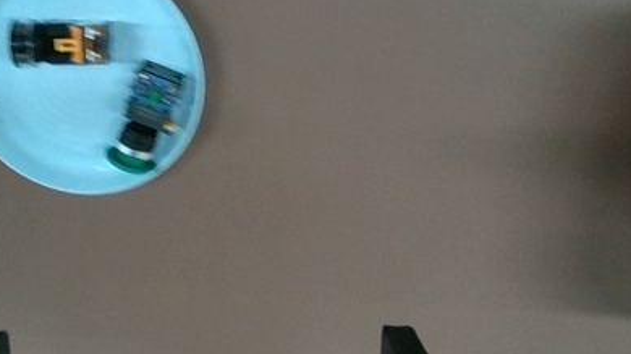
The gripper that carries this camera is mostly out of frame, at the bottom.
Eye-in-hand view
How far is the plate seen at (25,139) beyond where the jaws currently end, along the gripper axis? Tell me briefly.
Around 32.8 cm to go.
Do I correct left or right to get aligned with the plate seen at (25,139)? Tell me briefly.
Left, that's it.
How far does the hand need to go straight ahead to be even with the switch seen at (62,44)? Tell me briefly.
Close to 27.2 cm.
